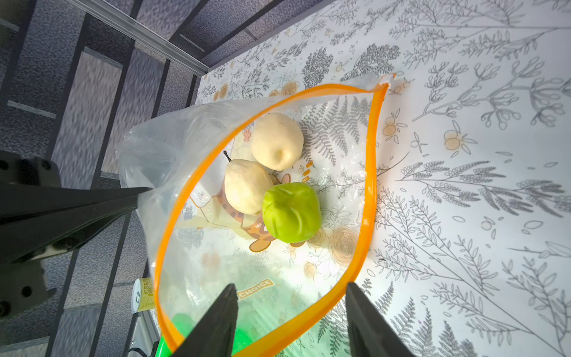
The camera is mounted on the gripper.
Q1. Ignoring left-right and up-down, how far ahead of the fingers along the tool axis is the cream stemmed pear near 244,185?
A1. roughly 17.6 cm

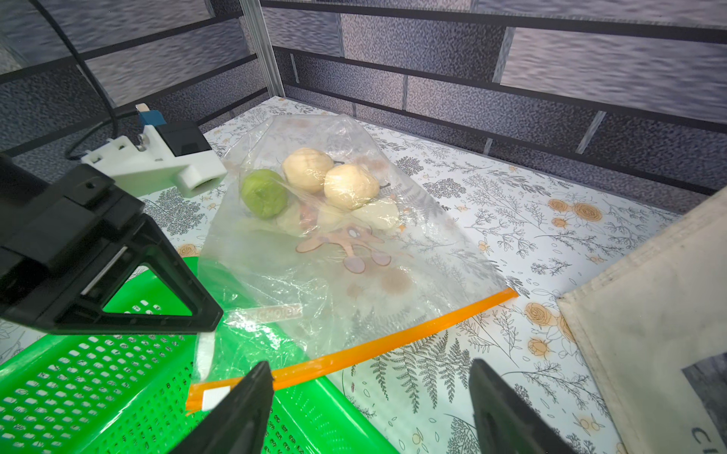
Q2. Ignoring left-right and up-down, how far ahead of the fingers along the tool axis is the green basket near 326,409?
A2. roughly 4.5 cm

